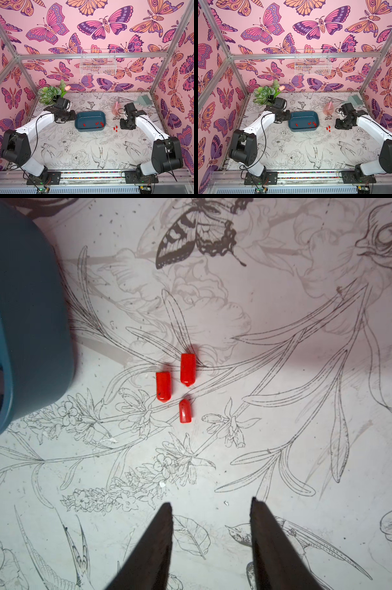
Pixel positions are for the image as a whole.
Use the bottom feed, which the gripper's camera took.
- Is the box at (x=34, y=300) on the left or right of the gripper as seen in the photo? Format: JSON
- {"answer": "left"}
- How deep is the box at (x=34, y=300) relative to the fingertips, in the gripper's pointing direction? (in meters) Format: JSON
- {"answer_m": 0.093}
